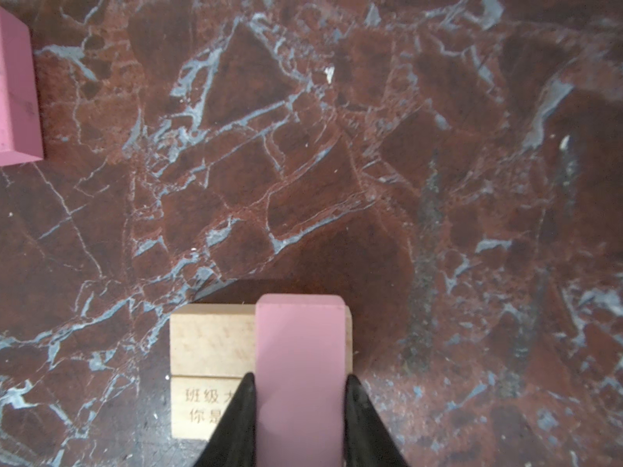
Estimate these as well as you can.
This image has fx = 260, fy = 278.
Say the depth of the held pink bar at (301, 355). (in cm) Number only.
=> 8.5
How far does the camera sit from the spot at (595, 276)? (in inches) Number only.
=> 4.6
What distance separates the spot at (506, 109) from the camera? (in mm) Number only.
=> 117
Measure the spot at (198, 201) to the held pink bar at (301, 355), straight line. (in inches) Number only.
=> 3.1
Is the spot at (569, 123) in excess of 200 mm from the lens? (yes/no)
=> No
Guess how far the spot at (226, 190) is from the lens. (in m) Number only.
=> 0.120
